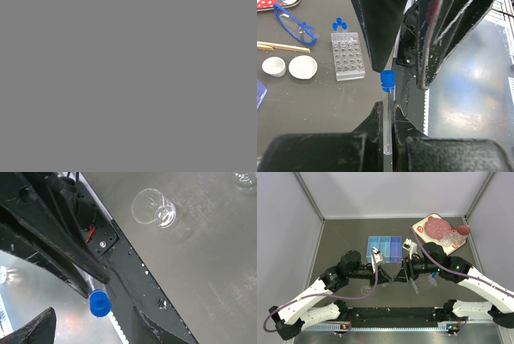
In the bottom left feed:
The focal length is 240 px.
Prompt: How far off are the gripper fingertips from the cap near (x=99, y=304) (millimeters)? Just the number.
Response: 11

